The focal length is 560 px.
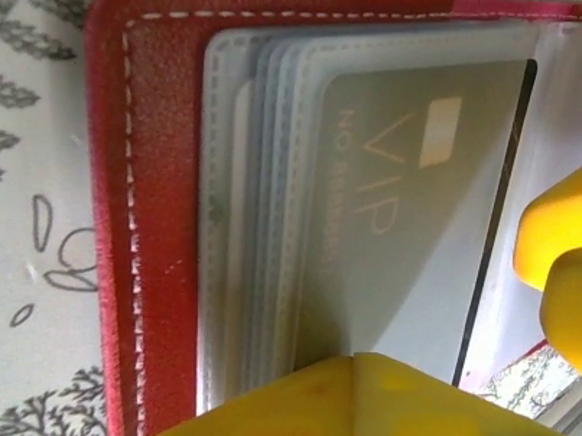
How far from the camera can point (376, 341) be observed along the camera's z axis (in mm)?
102

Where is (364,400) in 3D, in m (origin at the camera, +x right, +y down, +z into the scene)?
(0.010, 0.024, 0.075)

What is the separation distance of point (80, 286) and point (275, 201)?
0.086 ft

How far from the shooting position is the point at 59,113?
6.2 centimetres

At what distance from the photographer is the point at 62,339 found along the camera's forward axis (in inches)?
2.94

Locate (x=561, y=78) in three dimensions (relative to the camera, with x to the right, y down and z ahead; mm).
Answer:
(58, -30, 114)

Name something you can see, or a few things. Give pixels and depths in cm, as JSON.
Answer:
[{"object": "dark credit card", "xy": [412, 207], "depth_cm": 9.2}]

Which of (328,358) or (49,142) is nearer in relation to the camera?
(49,142)

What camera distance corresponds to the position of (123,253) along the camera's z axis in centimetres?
6.8

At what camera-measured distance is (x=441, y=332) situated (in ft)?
0.39

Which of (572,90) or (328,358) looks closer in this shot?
(328,358)

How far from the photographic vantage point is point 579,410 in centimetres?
28.3

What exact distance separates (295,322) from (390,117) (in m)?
0.03

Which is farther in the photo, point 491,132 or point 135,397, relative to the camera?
point 491,132

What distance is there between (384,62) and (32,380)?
0.199ft

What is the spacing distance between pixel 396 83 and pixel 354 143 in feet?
0.04

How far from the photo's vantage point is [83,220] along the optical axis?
0.07 m

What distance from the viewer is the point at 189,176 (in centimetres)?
6.9
